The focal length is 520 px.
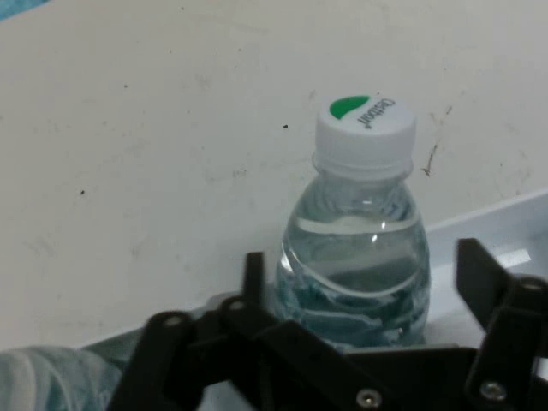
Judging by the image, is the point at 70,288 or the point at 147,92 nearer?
the point at 70,288

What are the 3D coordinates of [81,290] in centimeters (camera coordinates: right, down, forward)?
(-12.1, 5.4, 32.8)

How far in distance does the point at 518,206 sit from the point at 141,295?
0.215 meters

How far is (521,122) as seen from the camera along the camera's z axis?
31.2cm

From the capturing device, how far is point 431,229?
0.226 m

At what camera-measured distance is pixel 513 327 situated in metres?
0.112

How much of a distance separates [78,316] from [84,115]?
153 mm

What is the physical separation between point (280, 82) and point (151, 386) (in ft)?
0.930

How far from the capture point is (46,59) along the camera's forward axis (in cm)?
42.2

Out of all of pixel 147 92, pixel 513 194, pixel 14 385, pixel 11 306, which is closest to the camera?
pixel 14 385

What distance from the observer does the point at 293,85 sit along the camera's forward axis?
1.172 ft

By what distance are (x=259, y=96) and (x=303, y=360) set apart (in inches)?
10.92

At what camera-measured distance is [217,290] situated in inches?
12.10

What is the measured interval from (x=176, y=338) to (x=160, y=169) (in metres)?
0.244

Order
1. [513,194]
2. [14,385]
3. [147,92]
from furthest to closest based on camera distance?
[147,92]
[513,194]
[14,385]

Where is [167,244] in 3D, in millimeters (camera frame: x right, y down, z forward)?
(-68, 25, 328)

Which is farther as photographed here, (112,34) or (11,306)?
(112,34)

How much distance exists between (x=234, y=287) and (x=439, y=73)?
190mm

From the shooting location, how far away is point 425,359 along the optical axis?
0.370 ft

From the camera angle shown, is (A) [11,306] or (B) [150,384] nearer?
(B) [150,384]

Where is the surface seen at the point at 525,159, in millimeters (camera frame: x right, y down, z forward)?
(145, -26, 301)

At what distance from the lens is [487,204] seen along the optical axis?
29.5 centimetres

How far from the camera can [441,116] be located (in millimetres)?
325
